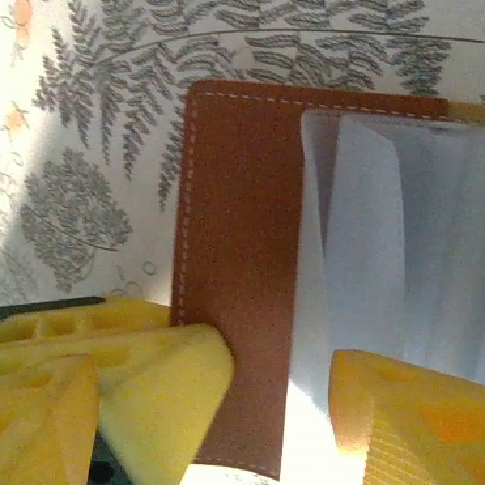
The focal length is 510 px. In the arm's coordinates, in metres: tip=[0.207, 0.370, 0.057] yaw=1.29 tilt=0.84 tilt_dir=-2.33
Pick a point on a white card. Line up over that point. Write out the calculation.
White card: pixel (348, 250)
Where the gripper would land: (303, 333)
Offset right in the picture: about 0.012 m
Offset up in the picture: about 0.021 m
Picture right, in the arm's axes = (cos(yaw), sin(yaw)) = (cos(1.29), sin(1.29)) = (0.277, 0.961)
Picture up, in the arm's axes = (-sin(yaw), cos(yaw)) = (-0.961, 0.277)
Move = offset right * picture right + offset up * picture up = 0.012 * (0.277, 0.961) + 0.021 * (-0.961, 0.277) = (-0.017, 0.017) m
New position = tip + move = (0.207, 0.370) + (-0.017, 0.017) = (0.190, 0.387) m
Length of the move = sqrt((-0.017)^2 + 0.017^2) = 0.024 m
Already lined up (within 0.02 m)? 0.024 >= 0.02, so no
